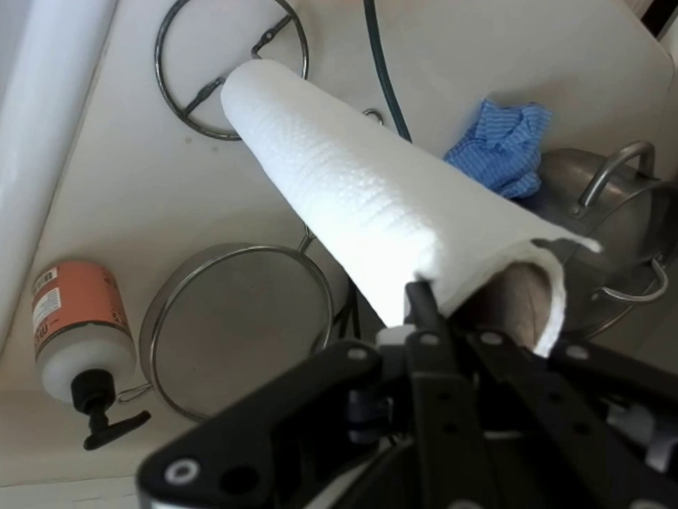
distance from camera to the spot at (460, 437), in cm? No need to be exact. Maybe 9 centimetres.
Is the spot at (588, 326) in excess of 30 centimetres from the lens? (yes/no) yes
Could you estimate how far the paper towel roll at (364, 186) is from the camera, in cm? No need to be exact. Depth: 19 centimetres.
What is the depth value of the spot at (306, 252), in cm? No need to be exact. 56 centimetres or so.
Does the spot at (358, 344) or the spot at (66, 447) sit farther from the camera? I'd go with the spot at (66, 447).
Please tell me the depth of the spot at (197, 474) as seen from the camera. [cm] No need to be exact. It's roughly 8 centimetres from the lens.
